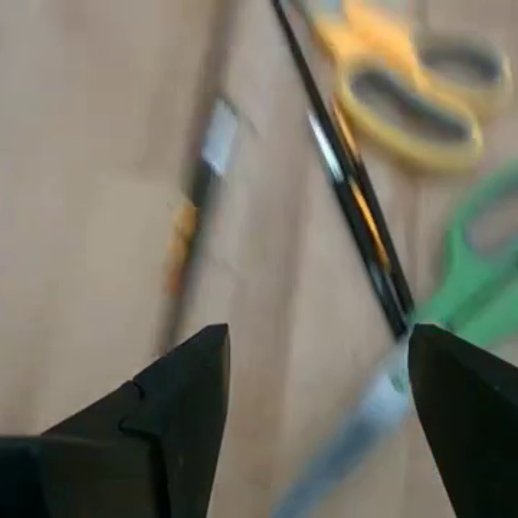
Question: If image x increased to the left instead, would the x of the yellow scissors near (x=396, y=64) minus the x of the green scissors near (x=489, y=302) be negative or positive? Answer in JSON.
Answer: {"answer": "positive"}

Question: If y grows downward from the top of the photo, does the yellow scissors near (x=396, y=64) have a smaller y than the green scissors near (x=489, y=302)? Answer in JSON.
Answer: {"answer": "yes"}

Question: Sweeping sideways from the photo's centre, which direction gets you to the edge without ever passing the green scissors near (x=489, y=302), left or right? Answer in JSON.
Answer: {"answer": "left"}

